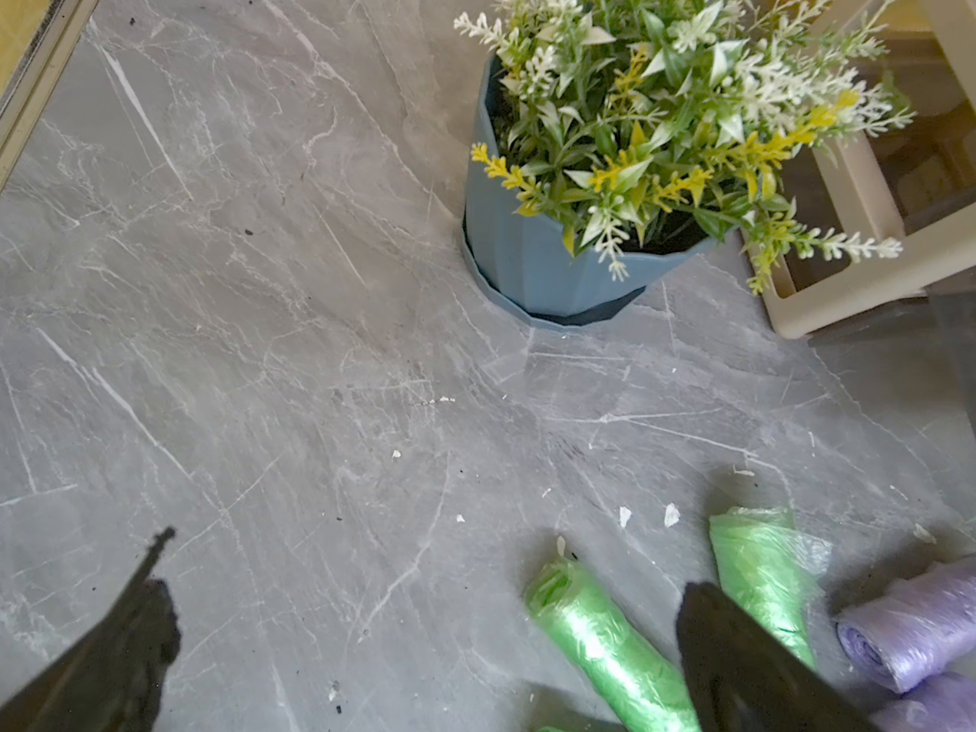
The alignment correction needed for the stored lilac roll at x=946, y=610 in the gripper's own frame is 28 cm right and 17 cm down.
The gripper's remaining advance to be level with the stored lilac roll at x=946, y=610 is 12 cm.
